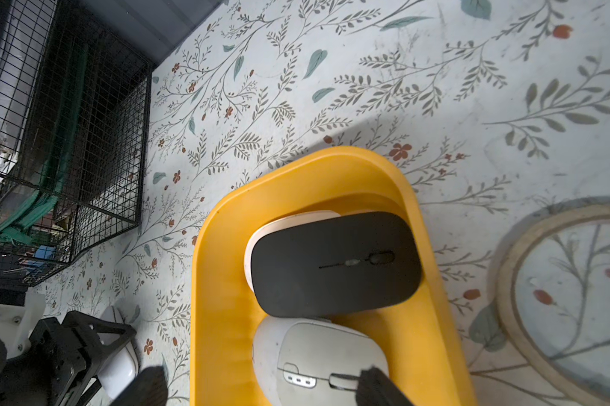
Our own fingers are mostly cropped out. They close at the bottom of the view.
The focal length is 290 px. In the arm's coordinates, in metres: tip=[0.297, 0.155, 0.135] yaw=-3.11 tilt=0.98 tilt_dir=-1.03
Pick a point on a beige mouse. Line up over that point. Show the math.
Beige mouse: pixel (319, 376)
Where the gripper would land: (379, 357)
Gap right in the picture ≈ -0.025 m
Gap up in the picture ≈ -0.009 m
Picture right, in the arm's axes = (cos(yaw), sin(yaw)) = (cos(-3.11), sin(-3.11)) = (-1.000, -0.032)
Picture up, in the arm's axes = (-sin(yaw), cos(yaw)) = (0.032, -1.000)
Move = gap right * picture right + gap up * picture up = -0.025 * (-1.000, -0.032) + (-0.009) * (0.032, -1.000) = (0.025, 0.010) m
New position = tip + move = (0.297, 0.155) + (0.025, 0.010) = (0.322, 0.165) m
Distance to move = sqrt(0.025^2 + 0.010^2) = 0.027 m
Lined up already (within 0.02 m)? 0.027 >= 0.02, so no
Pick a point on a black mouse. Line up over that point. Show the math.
Black mouse: pixel (332, 265)
Where the gripper would land: (379, 357)
Gap right in the picture ≈ -0.008 m
Gap up in the picture ≈ 0.051 m
Picture right, in the arm's axes = (cos(yaw), sin(yaw)) = (cos(-3.11), sin(-3.11)) = (-1.000, -0.032)
Picture up, in the arm's axes = (-sin(yaw), cos(yaw)) = (0.032, -1.000)
Move = gap right * picture right + gap up * picture up = -0.008 * (-1.000, -0.032) + 0.051 * (0.032, -1.000) = (0.010, -0.051) m
New position = tip + move = (0.297, 0.155) + (0.010, -0.051) = (0.307, 0.104) m
Distance to move = sqrt(0.010^2 + (-0.051)^2) = 0.052 m
Lined up already (within 0.02 m)? 0.052 >= 0.02, so no
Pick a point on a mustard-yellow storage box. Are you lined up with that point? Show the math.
Mustard-yellow storage box: pixel (221, 322)
Where the gripper would land: (379, 357)
Gap right in the picture ≈ -0.107 m
Gap up in the picture ≈ 0.020 m
Picture right, in the arm's axes = (cos(yaw), sin(yaw)) = (cos(-3.11), sin(-3.11)) = (-1.000, -0.032)
Picture up, in the arm's axes = (-sin(yaw), cos(yaw)) = (0.032, -1.000)
Move = gap right * picture right + gap up * picture up = -0.107 * (-1.000, -0.032) + 0.020 * (0.032, -1.000) = (0.108, -0.017) m
New position = tip + move = (0.297, 0.155) + (0.108, -0.017) = (0.405, 0.138) m
Distance to move = sqrt(0.108^2 + (-0.017)^2) = 0.109 m
Lined up (within 0.02 m)? 0.109 >= 0.02, so no
